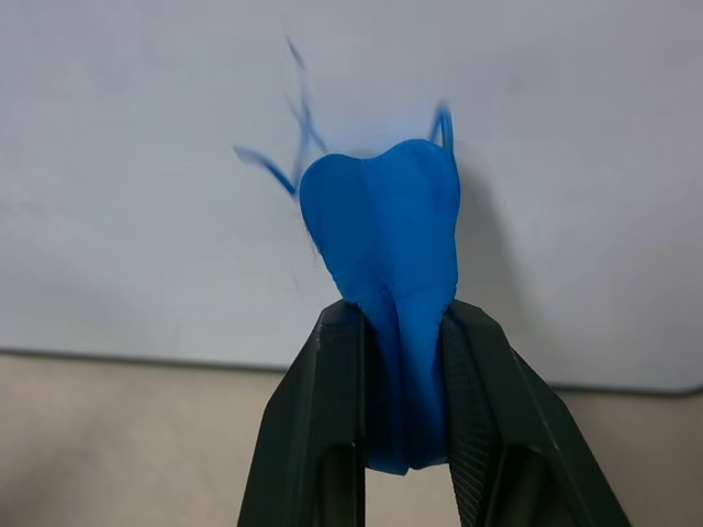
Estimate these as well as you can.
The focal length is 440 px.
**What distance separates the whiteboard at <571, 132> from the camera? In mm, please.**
Roughly 89 mm

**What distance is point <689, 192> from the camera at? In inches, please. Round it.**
Roughly 4 in

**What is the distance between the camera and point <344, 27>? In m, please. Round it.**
Roughly 0.08 m

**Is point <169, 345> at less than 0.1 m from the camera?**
Nope

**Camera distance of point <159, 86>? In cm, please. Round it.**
Roughly 9 cm

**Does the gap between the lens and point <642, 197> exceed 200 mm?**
Nope

